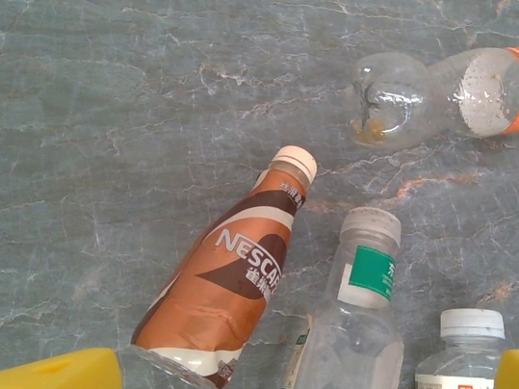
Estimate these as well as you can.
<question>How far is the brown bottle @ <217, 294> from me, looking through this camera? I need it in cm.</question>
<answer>Around 19.4 cm.</answer>
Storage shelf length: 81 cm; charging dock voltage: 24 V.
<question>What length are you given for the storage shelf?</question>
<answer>81 cm</answer>
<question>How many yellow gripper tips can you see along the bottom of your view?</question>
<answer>Two</answer>
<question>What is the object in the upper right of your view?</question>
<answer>A clear plastic bottle</answer>
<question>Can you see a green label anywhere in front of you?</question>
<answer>Yes, there is a green label in view.</answer>
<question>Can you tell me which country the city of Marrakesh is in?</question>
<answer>Marrakesh is in Morocco.</answer>
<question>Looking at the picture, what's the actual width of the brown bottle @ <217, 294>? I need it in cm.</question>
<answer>Around 5.3 cm.</answer>
